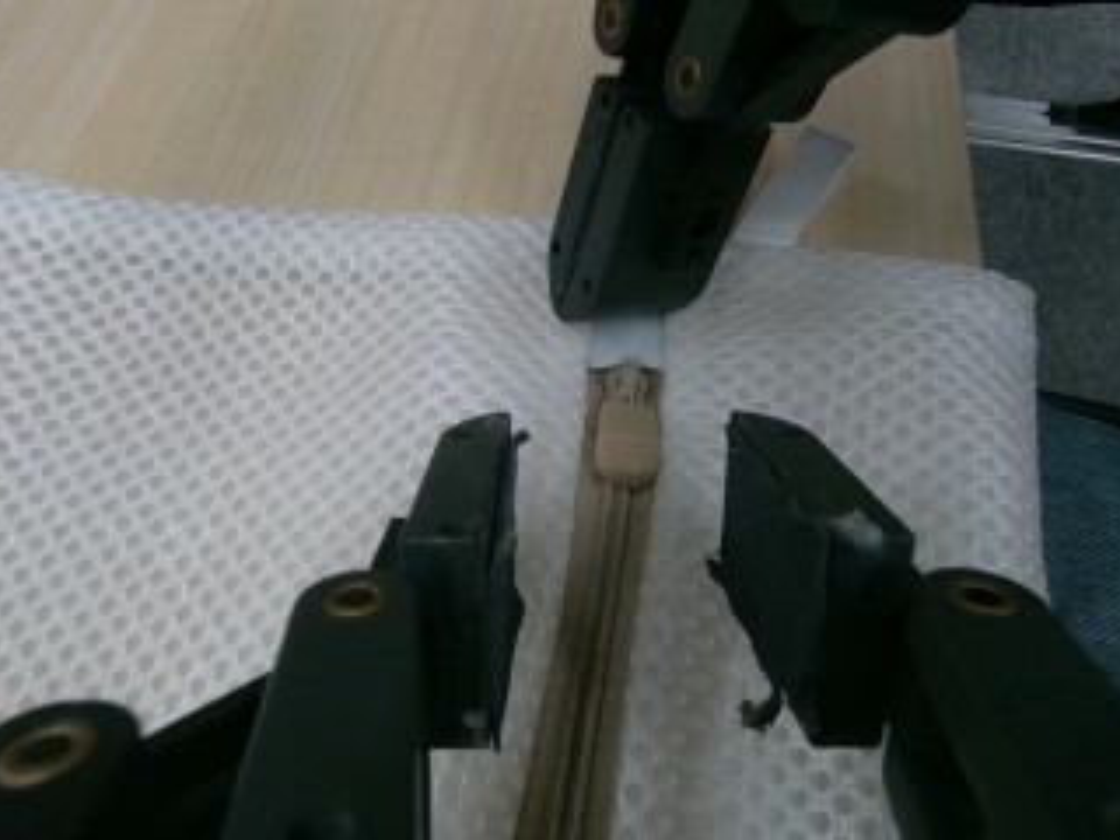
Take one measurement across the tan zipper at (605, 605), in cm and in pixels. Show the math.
Actual size ~ 1.1 cm
Edges: (565, 599), (634, 610)
Apparent size = sqrt((634 - 565)**2 + (610 - 599)**2) = 70 px
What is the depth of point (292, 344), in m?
0.136
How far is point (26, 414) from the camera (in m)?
0.128
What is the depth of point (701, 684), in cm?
10.9
